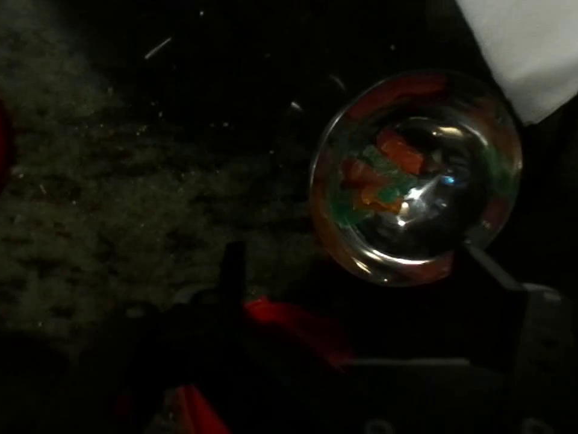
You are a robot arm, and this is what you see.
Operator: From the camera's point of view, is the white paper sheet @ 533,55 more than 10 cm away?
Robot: yes
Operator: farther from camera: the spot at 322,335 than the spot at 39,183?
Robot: yes
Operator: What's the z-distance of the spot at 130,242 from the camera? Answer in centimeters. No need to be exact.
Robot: 29
